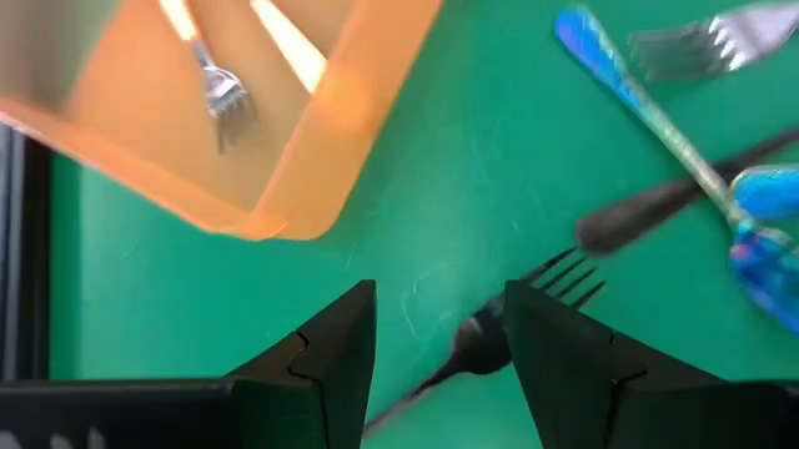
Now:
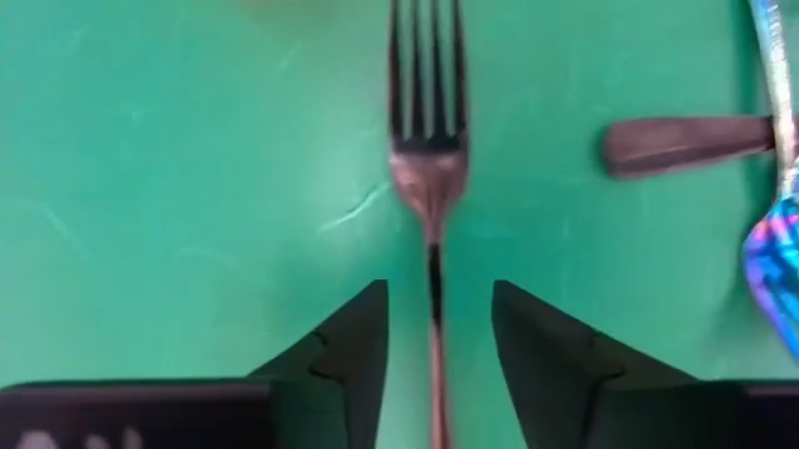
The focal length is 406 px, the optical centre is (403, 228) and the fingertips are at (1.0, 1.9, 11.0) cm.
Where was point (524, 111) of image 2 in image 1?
[511, 233]
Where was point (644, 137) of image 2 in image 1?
[606, 219]
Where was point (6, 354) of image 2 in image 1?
out of view
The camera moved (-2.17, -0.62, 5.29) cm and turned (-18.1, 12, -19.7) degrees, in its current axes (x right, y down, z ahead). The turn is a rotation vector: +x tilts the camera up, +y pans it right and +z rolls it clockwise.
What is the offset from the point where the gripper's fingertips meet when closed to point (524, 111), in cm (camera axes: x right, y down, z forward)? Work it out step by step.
In image 1: (511, 233)
Lens distortion: small
Corrected for the turn = (511, 233) rotated by (18.1, -12, 19.7) degrees = (441, 128)
Disparity in x = 441 − 524 = -83 px
Pixels from centre = 441 − 403 = 38 px
Depth = (focal length × move right − pixels from centre × move ahead) / disparity = (406 × (-2.17) − 38 × 5.29) / (-83) = (-881.02 − 201.02) / (-83) = -1082.04 / (-83) = 13.0 cm
Right of the camera = (x − centre x) × depth / focal length = (524 − 403) × 13.0 / 406 = 3.9 cm
Down from the camera = (y − centre y) × depth / focal length = (111 − 228) × 13.0 / 406 = -3.7 cm
From the fingertips = (right, down, depth) − fingertips = (3.9, -3.7, 13.0) − (1.0, 1.9, 11.0) = (2.9, -5.6, 2.0) cm
Between the fingers? no
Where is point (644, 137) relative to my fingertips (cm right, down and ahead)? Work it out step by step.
In image 1: (606, 219)
Lens distortion: small
Corrected for the turn = (606, 219) rotated by (18.1, -12, 19.7) degrees = (527, 147)
Disparity in x = 527 − 644 = -117 px
Pixels from centre = 527 − 403 = 124 px
Depth = (focal length × move right − pixels from centre × move ahead) / disparity = (406 × (-2.17) − 124 × 5.29) / (-117) = (-881.02 − 655.96) / (-117) = -1536.98 / (-117) = 13.1 cm
Right of the camera = (x − centre x) × depth / focal length = (644 − 403) × 13.1 / 406 = 7.8 cm
Down from the camera = (y − centre y) × depth / focal length = (137 − 228) × 13.1 / 406 = -2.9 cm
From the fingertips = (right, down, depth) − fingertips = (7.8, -2.9, 13.1) − (1.0, 1.9, 11.0) = (6.8, -4.8, 2.1) cm
Between the fingers? no
